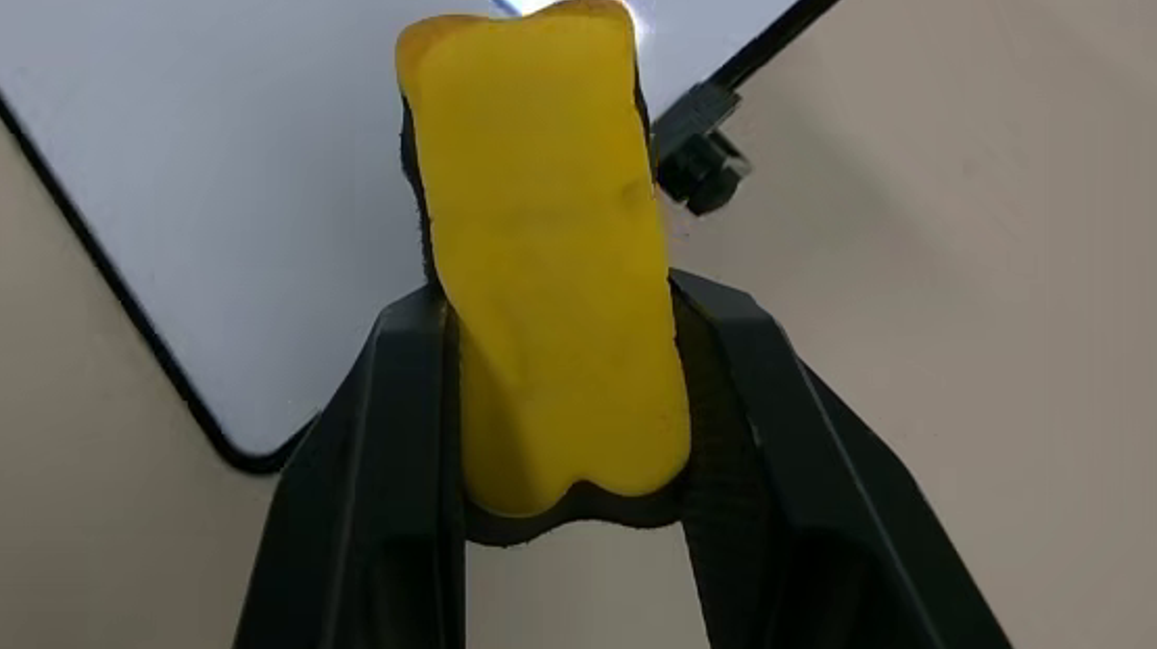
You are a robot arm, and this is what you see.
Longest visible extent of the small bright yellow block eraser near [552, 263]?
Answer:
Roughly 2.1 in.
